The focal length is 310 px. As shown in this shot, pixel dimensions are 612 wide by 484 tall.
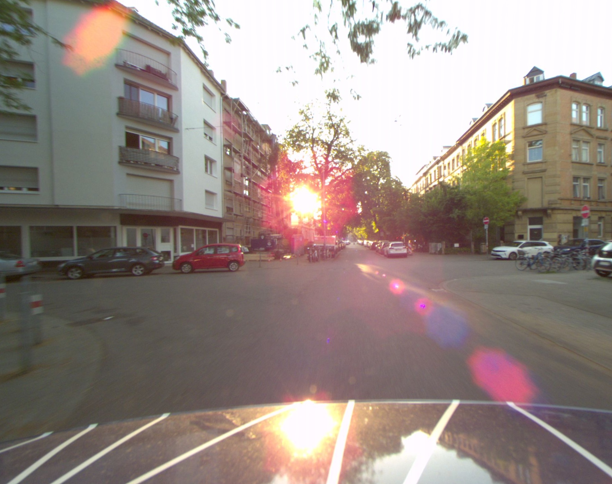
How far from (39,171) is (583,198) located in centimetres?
3911

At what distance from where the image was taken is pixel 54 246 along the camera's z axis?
19.1 meters

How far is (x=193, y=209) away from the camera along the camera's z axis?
23.4m

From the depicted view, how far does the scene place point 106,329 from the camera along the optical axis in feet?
23.1

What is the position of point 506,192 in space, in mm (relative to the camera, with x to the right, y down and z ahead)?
(19702, -4850, 27704)

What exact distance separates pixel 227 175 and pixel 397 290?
79.4ft

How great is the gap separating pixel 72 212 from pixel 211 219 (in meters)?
7.93

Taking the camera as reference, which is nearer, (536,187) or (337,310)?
(337,310)

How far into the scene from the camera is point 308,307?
7.92 m

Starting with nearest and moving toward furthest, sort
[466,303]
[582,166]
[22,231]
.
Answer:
[466,303], [22,231], [582,166]

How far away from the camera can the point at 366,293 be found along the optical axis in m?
9.60

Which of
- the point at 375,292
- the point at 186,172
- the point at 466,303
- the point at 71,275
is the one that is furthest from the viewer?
the point at 186,172

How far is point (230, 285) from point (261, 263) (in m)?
11.3

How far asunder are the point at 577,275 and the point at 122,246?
23.8 metres

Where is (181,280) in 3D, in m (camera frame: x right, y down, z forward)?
(-5.50, 1.75, 15.04)

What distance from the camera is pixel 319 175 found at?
32.1 meters

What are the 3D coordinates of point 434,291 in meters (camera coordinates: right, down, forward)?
(4.30, 1.65, 9.72)

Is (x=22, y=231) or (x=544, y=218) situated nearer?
(x=22, y=231)

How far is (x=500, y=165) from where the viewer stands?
29280 mm

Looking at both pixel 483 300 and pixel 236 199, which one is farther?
pixel 236 199

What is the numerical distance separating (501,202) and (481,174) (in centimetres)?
313

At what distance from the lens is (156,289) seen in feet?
41.0

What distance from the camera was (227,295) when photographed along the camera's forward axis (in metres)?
10.2
